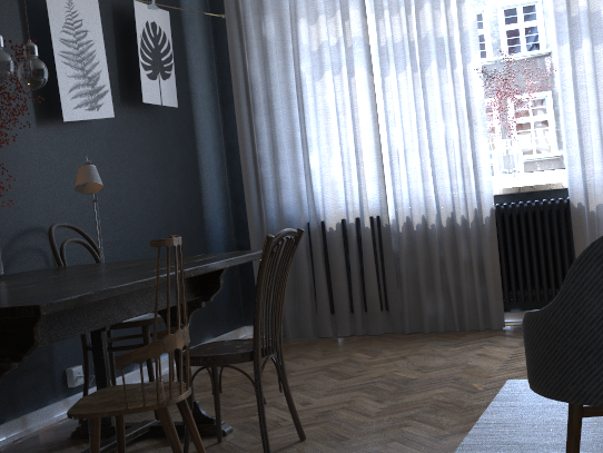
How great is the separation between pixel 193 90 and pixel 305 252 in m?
1.25

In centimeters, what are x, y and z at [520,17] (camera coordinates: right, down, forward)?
(135, -129, 609)

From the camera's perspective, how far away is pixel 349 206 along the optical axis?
20.2ft

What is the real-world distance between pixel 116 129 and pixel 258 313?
225cm

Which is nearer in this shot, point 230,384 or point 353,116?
point 230,384

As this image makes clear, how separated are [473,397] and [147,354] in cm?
179

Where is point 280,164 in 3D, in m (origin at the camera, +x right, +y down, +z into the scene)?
(-0.13, -0.40, 6.34)

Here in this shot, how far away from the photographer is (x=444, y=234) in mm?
5911

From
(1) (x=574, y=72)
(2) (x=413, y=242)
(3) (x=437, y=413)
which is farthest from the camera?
(2) (x=413, y=242)

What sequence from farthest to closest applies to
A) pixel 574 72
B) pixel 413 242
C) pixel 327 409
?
1. pixel 413 242
2. pixel 574 72
3. pixel 327 409

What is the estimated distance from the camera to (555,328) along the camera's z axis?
2436 millimetres

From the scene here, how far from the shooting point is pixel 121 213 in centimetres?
536

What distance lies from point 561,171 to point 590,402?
3.84 meters

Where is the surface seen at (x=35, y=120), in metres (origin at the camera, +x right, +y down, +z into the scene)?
(-1.27, -0.50, 4.71)

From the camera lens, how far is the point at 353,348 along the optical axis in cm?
575

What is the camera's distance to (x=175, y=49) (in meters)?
6.10

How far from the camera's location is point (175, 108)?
238 inches

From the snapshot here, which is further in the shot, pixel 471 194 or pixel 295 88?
pixel 295 88

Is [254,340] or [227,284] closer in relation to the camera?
[254,340]

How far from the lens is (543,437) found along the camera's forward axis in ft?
11.2

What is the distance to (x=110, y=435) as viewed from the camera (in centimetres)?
416

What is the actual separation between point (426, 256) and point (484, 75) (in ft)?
3.98

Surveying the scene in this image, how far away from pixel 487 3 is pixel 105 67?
2.47 m
